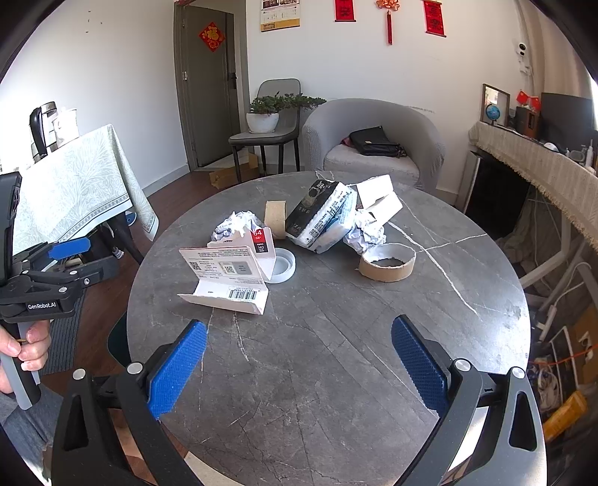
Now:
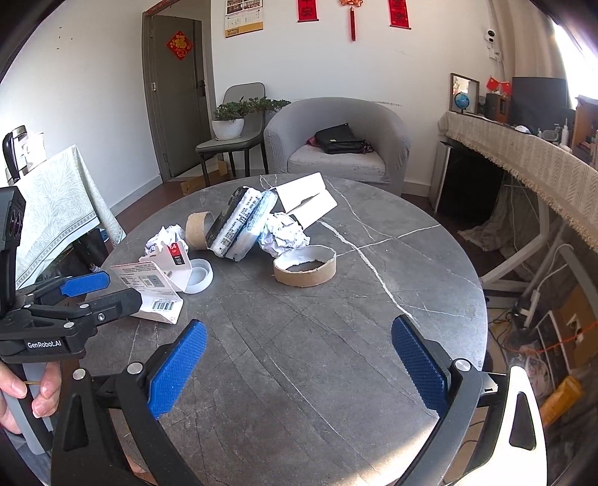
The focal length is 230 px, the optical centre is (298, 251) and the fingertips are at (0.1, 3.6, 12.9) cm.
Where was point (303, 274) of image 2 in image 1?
[392, 269]
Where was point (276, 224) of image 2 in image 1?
[363, 220]
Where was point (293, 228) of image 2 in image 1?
[377, 225]
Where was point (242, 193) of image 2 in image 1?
[331, 186]
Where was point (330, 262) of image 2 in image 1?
[412, 260]
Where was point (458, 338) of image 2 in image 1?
[510, 334]
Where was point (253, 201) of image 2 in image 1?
[343, 195]
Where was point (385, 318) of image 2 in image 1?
[457, 313]
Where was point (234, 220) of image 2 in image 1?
[325, 211]
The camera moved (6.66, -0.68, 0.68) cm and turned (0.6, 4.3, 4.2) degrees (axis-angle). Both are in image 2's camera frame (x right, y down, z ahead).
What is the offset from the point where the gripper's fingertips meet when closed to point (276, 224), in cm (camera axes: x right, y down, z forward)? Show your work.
In image 1: (363, 220)
Lens distortion: small
Without the rotation = (363, 220) rotated by (-0.6, -4.3, -4.2) degrees = (342, 219)
Shift in x = 342 − 276 = 66 px
Pixels from centre = 342 − 298 = 44 px
Depth = (focal length × move right − pixels from centre × move ahead) ÷ shift = (230 × 6.66 − 44 × 0.68) ÷ 66 = (1531.8 − 29.92) ÷ 66 = 1501.88 ÷ 66 = 22.8 cm
Right of the camera = (x − centre x) × depth ÷ focal length = (276 − 298) × 22.8 ÷ 230 = -2.2 cm
Down from the camera = (y − centre y) × depth ÷ focal length = (224 − 251) × 22.8 ÷ 230 = -2.7 cm
Offset = (right, down, depth) − fingertips = (-2.2, -2.7, 22.8) − (0.1, 3.6, 12.9) = (-2.3, -6.3, 9.9) cm
Between the fingers? no
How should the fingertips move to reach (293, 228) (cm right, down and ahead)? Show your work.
In image 1: (377, 225)
Lens distortion: small
Without the rotation = (377, 225) rotated by (-0.6, -4.3, -4.2) degrees = (356, 223)
Shift in x = 356 − 293 = 63 px
Pixels from centre = 356 − 298 = 58 px
Depth = (focal length × move right − pixels from centre × move ahead) ÷ shift = (230 × 6.66 − 58 × 0.68) ÷ 63 = (1531.8 − 39.44) ÷ 63 = 1492.36 ÷ 63 = 23.7 cm
Right of the camera = (x − centre x) × depth ÷ focal length = (293 − 298) × 23.7 ÷ 230 = -0.5 cm
Down from the camera = (y − centre y) × depth ÷ focal length = (228 − 251) × 23.7 ÷ 230 = -2.4 cm
Offset = (right, down, depth) − fingertips = (-0.5, -2.4, 23.7) − (0.1, 3.6, 12.9) = (-0.6, -6.0, 10.8) cm
Between the fingers? no
